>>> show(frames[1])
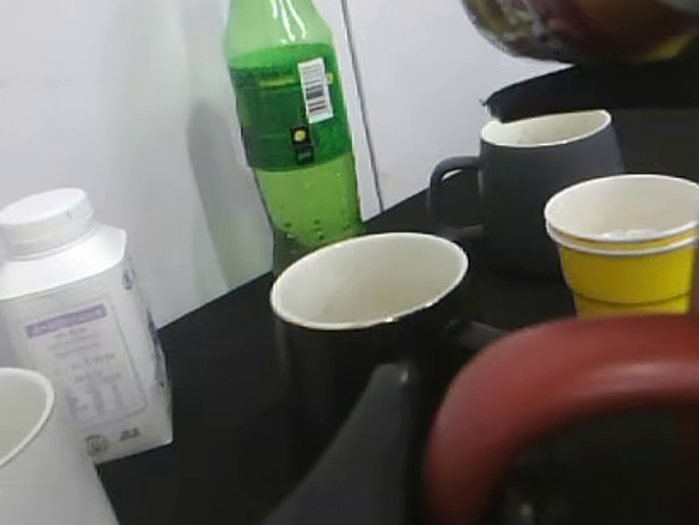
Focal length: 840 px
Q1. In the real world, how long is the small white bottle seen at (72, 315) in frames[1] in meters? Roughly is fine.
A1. 0.13 m

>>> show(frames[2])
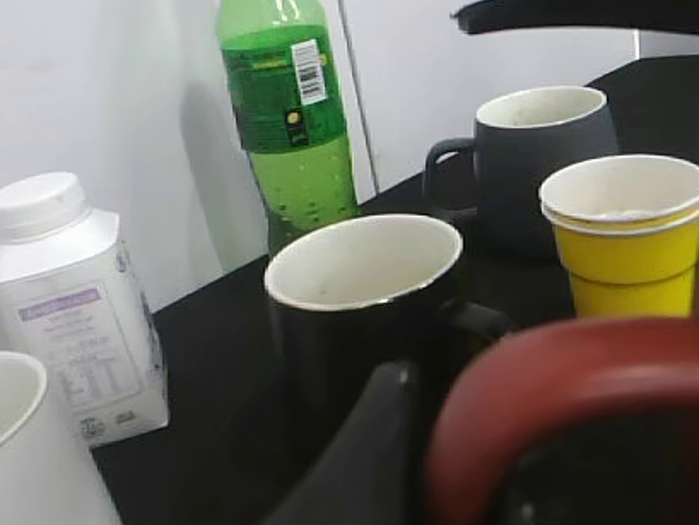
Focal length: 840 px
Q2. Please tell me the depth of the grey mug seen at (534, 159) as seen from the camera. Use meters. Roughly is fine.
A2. 0.46 m

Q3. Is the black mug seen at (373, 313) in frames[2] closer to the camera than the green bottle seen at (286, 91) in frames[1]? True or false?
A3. true

